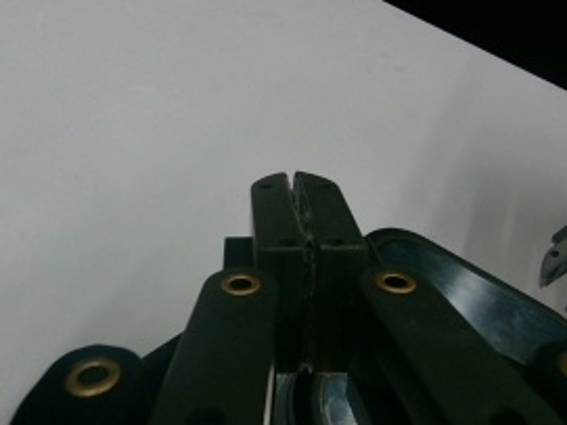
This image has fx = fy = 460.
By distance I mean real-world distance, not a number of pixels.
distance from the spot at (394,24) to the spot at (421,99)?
0.113 m.
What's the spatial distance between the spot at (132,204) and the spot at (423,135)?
0.211 m.
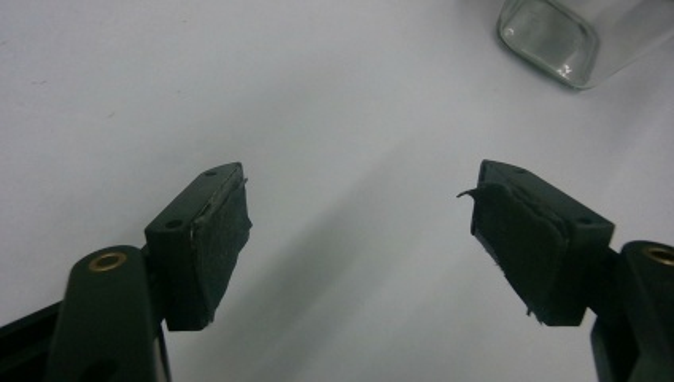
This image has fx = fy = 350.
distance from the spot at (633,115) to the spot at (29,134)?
0.323 m.
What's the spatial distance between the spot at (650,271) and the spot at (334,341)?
0.105 m.
